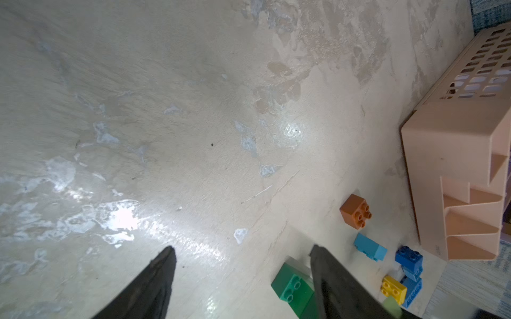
How far left or right of the fingertips is the orange-brown brick at x=354, y=209?
0.144m to the right
Along the gripper's pointing direction, how far is the fingertip plane from the peach slotted file organiser at x=456, y=141?
0.150m
How far left/right must the TCP travel to sit in line with the yellow brick at x=392, y=288?
0.278m to the right
Right or left: which way to slide the gripper toward the peach slotted file organiser at x=456, y=141?
right
Distance, please: fingertips to the blue brick at x=375, y=250.
0.262m
